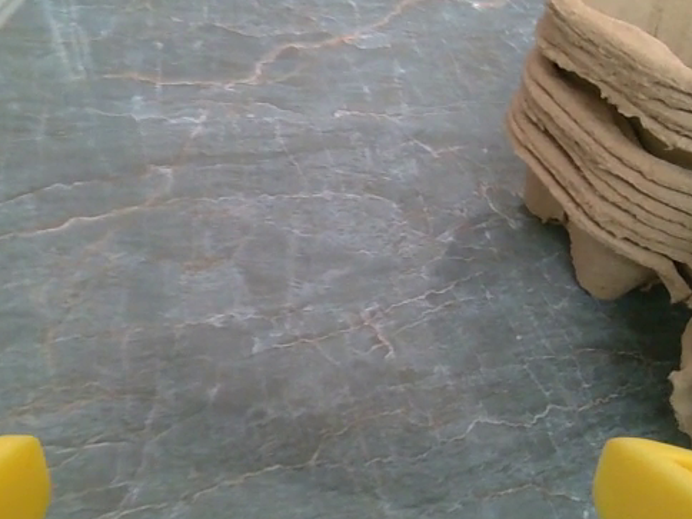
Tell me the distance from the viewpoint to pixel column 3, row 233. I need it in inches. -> 8.6
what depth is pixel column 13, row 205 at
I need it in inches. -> 8.9
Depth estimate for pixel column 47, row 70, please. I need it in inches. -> 11.0
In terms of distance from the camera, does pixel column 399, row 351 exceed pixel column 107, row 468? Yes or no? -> yes
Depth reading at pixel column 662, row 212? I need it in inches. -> 6.6
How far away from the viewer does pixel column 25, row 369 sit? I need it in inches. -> 7.3
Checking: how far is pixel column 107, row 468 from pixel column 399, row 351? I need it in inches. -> 4.1
